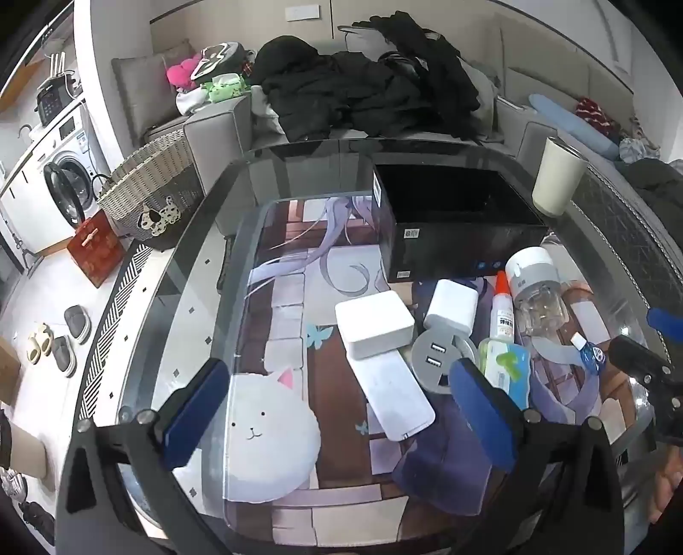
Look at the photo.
<question>Estimate how far from the lens the white box at pixel <373, 324> is. Reply in plain English.</question>
<answer>Roughly 20 centimetres from the viewpoint.</answer>
<question>Can you measure point <224, 292> to the flat white power bank at pixel <395, 395>? Reply in plain English.</question>
<answer>Looks like 20 centimetres.</answer>
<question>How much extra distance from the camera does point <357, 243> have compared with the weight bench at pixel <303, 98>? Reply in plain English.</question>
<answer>The camera can't see the weight bench from here.</answer>
<question>Is the round grey USB hub nearer to the camera than point <251, 112>, or the other way round? Reply in plain English.</question>
<answer>It's the round grey USB hub.</answer>
<question>Can you see the white charger? True or false?</question>
<answer>true</answer>
